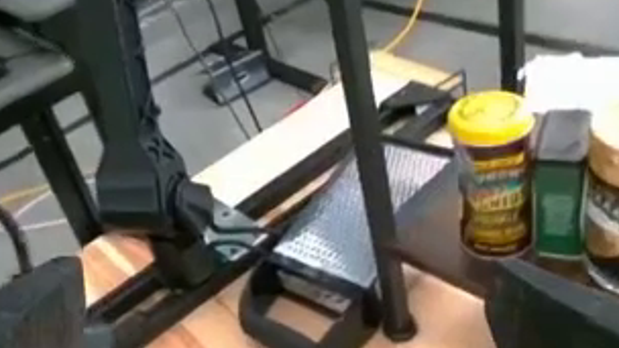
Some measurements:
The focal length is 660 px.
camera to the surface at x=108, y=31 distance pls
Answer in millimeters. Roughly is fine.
522 mm
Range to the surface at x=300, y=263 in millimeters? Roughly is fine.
592 mm
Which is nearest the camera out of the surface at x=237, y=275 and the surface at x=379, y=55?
the surface at x=237, y=275
